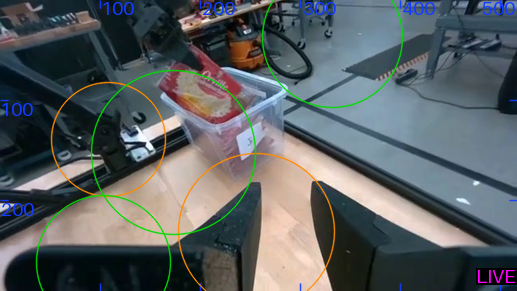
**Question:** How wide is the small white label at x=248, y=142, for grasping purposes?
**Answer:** I'd estimate 6cm.

